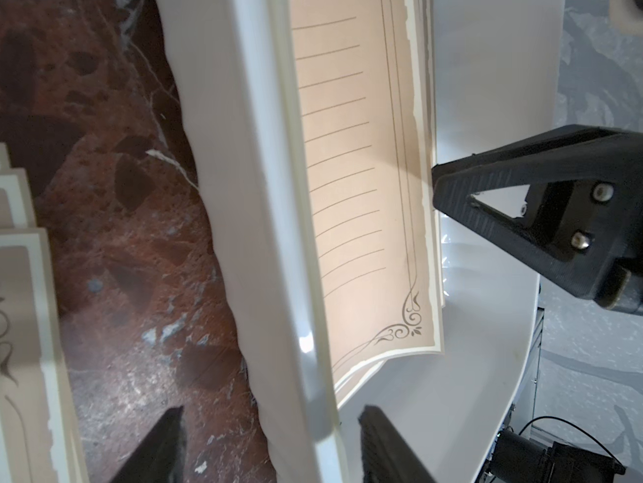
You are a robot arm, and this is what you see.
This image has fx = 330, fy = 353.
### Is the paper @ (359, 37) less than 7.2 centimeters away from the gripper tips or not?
No

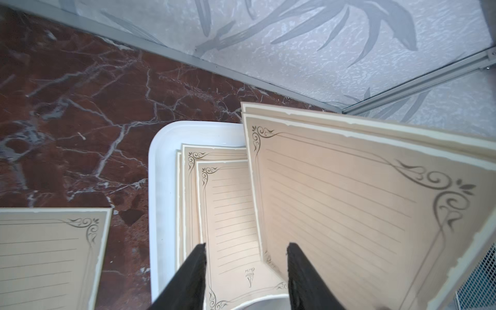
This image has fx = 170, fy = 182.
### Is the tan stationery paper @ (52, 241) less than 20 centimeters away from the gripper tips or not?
No

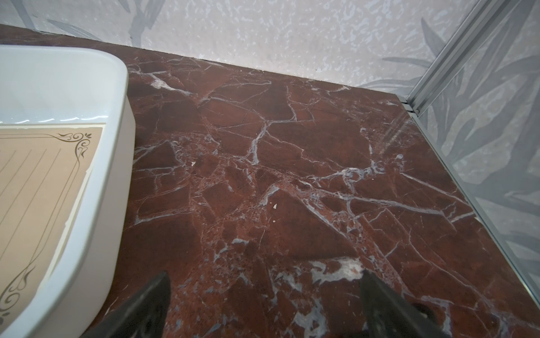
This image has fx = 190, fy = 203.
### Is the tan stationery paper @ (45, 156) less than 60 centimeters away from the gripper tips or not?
Yes

